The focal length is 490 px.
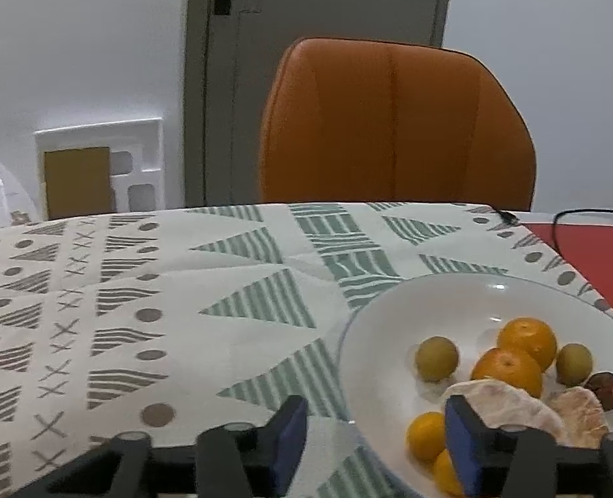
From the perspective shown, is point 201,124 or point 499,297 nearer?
point 499,297

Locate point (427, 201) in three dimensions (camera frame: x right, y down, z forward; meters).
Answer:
(0.202, -0.082, 0.798)

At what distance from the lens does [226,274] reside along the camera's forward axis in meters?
0.369

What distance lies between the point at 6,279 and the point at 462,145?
27.47 inches

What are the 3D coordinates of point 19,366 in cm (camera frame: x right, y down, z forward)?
(-18.7, 6.9, 26.5)

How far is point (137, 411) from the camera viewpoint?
24.2 centimetres

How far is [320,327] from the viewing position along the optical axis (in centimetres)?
31.8

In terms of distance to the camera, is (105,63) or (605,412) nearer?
(605,412)

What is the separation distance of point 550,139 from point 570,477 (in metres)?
1.234

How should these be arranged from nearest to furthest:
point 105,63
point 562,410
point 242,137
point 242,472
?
point 242,472 → point 562,410 → point 105,63 → point 242,137

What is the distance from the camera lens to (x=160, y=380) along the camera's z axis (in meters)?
0.263

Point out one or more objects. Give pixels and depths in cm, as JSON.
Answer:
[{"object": "matte patterned tablecloth", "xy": [75, 324], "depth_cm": 30.8}, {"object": "orange padded chair", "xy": [396, 122], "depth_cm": 76.4}]

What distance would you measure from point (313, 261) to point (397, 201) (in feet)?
1.445

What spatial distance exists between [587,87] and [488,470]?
1159mm

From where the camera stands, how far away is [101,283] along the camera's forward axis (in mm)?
353

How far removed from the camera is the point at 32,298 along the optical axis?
13.13 inches

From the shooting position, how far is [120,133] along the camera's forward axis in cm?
152.1

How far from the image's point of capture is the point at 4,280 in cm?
35.1
